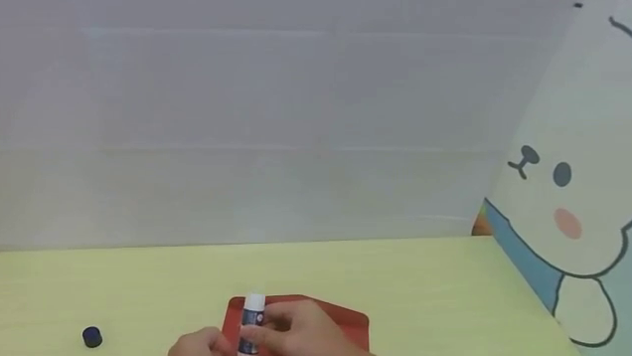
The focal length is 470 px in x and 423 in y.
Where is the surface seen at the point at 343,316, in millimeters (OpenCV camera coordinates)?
(41, 232, 719)

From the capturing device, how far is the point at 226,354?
20.60 inches

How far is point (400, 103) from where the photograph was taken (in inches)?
29.92

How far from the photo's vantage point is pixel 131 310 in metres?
0.659

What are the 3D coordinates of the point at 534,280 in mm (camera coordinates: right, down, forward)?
(341, 185, 827)

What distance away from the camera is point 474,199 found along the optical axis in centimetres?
90.7

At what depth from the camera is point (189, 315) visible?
673mm

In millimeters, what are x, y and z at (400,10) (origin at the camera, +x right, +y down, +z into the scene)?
(106, -245, 698)

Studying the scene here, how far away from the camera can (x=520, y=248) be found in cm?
86.2

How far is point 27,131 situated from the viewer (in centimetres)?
61.2

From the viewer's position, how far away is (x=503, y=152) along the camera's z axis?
86.2 cm

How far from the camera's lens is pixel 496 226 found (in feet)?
2.996
